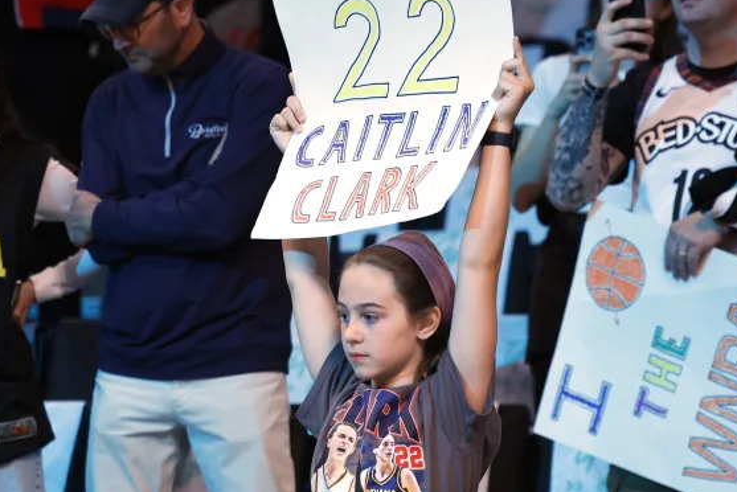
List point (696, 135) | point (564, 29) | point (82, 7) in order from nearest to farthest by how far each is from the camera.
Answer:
point (696, 135) < point (82, 7) < point (564, 29)

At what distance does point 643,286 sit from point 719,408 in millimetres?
342

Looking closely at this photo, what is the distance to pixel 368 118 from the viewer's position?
490 cm

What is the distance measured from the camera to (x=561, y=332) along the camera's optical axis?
269 inches

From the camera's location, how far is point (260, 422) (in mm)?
7220

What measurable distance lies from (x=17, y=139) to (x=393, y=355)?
289 cm

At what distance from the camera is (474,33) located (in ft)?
15.7

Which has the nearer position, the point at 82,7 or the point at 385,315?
the point at 385,315

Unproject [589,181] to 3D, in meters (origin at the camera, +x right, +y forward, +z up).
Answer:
(0.49, 6.94, 0.14)

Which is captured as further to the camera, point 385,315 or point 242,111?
point 242,111

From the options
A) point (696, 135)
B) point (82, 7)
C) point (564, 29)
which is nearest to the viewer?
point (696, 135)

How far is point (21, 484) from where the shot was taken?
286 inches

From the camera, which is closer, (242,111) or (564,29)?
(242,111)

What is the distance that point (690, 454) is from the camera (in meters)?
6.51

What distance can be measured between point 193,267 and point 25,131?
793 mm

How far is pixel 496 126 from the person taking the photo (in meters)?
4.81

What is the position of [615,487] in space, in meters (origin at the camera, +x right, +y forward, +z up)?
(0.54, 6.82, -0.53)

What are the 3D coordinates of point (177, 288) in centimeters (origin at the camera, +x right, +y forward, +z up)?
(-44, 723, -10)

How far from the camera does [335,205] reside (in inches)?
184

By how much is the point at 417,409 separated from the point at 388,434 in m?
0.07

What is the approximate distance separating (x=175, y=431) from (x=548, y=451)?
5.83 ft

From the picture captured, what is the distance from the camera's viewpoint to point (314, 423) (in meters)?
5.14

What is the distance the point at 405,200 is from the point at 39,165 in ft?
10.5
